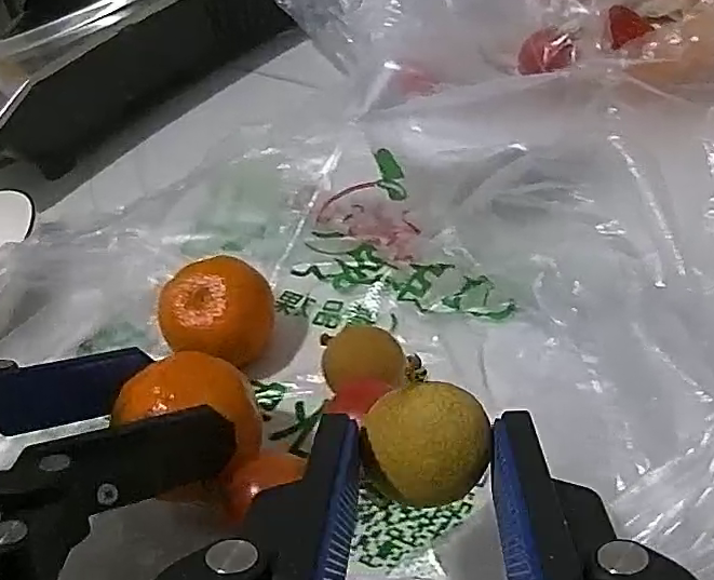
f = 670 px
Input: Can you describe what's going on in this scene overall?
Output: Several pieces of fruit, orange, red and yellow-brown, lie on a clear plastic bag printed with green and red designs. Black gripper parts reach in from the bottom and left, and there is more crinkled plastic with reddish items at the top. A dark object stands on a pale surface in the upper left corner.
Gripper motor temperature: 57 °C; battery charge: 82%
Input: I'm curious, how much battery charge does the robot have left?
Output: 82%
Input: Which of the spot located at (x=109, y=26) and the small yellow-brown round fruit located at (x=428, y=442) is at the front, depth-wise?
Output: the small yellow-brown round fruit
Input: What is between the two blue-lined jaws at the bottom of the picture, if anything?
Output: A round yellow-brown fruit
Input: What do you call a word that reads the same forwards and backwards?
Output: A palindrome
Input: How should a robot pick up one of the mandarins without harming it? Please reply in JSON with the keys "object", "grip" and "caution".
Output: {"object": "mandarin", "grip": "close gently around its sides", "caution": "avoid squeezing hard, as the peel can split and the fruit can bruise"}
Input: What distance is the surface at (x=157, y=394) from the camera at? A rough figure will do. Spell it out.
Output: one hundred seventy-three millimetres
